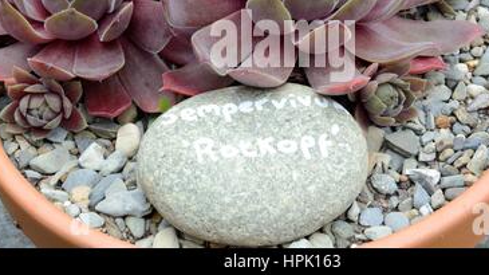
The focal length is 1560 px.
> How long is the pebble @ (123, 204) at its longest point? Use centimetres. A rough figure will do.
2
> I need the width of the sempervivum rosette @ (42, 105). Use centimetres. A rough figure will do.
3
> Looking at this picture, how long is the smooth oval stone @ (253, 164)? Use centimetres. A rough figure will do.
10
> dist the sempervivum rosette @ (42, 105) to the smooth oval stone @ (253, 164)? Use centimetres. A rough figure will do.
11
